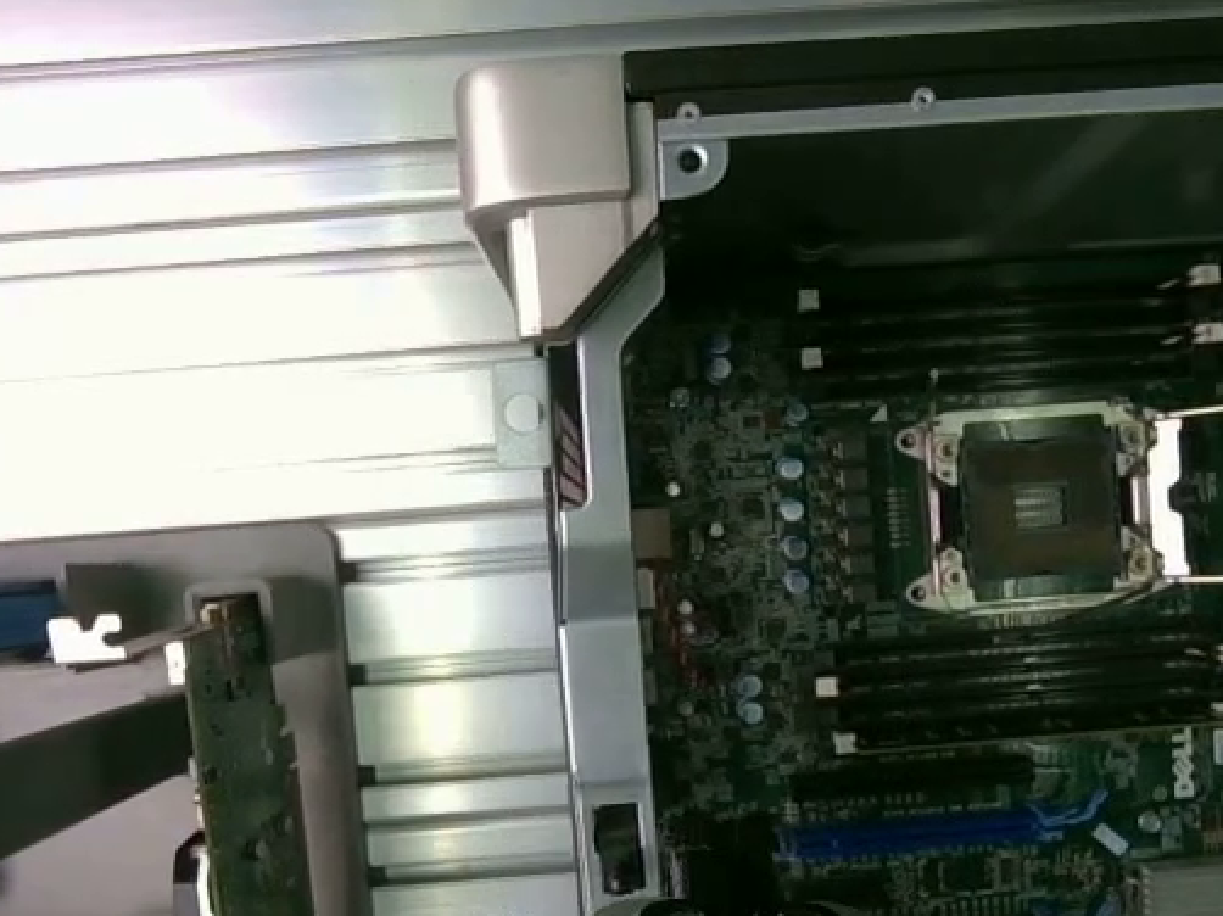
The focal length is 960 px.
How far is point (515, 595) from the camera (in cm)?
37.0
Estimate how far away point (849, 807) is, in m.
0.35
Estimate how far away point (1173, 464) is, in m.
0.34
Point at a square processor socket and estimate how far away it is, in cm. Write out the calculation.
Location: (1039, 495)
Opposite edges: (926, 514), (1142, 500)
Size in the image = sqrt((1142 - 926)^2 + (514 - 500)^2) = 216 px
Real size: about 8.0 cm
Depth = focal length * real size / size in the image = 960 * 8.0 / 216 = 35.6 cm
